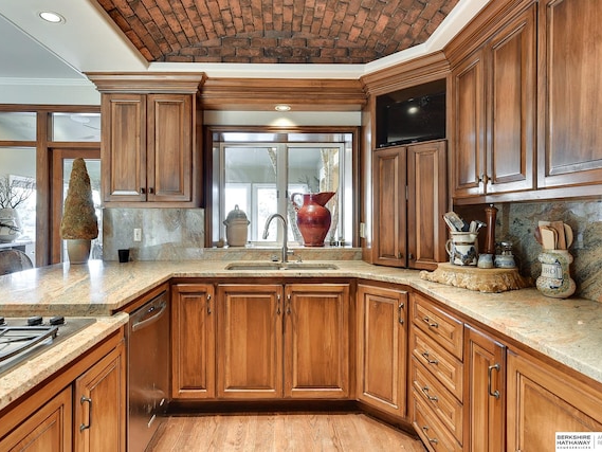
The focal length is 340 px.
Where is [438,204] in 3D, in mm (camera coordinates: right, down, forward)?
(913, -141, 2315)

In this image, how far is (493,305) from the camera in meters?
1.50

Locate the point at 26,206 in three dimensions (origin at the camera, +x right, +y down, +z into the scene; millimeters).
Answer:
(-2918, -203, 3600)

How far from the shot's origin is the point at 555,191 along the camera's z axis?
4.63ft

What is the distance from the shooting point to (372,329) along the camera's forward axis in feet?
7.48

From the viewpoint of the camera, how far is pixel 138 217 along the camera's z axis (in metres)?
2.93

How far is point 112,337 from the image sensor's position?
1.43 meters

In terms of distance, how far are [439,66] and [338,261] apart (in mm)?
1616

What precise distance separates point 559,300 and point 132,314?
2008mm

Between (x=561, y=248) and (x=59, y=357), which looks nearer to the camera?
(x=59, y=357)

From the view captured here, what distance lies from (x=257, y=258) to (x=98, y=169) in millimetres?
1945

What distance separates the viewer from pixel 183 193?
2634 millimetres

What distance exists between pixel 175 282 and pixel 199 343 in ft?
1.47

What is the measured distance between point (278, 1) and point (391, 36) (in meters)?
0.83

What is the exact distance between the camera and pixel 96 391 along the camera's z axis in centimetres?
128

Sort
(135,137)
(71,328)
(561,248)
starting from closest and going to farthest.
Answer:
(71,328) → (561,248) → (135,137)

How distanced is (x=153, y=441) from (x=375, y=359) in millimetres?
1455

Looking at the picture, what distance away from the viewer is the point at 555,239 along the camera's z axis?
165 centimetres

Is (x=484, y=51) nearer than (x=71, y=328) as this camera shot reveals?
No

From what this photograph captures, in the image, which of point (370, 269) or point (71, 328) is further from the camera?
point (370, 269)

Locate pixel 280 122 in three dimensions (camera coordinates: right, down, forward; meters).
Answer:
(-0.18, -0.91, 3.04)

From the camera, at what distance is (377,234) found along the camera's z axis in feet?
8.56

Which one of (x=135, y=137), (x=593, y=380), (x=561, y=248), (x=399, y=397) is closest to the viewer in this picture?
(x=593, y=380)
